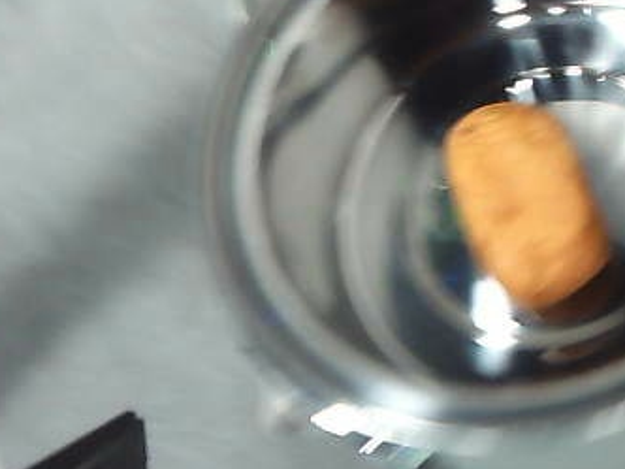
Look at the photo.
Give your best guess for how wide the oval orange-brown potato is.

0.050 metres

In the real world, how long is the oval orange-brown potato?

0.085 metres

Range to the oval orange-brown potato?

0.322 metres

